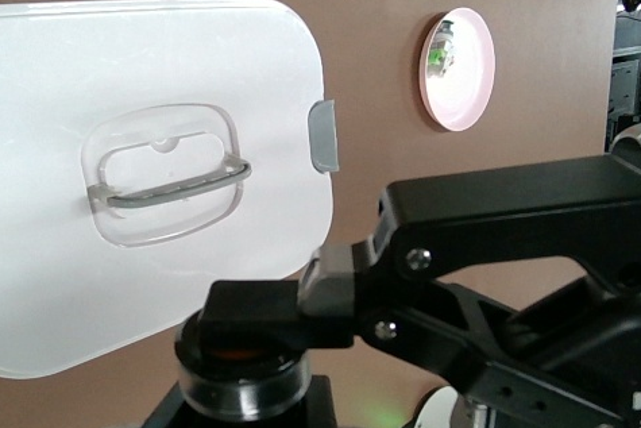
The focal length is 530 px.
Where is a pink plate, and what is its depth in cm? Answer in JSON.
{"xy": [456, 97], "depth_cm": 83.3}
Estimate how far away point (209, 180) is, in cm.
40.0
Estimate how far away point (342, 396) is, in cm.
80.2
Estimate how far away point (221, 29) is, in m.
0.392
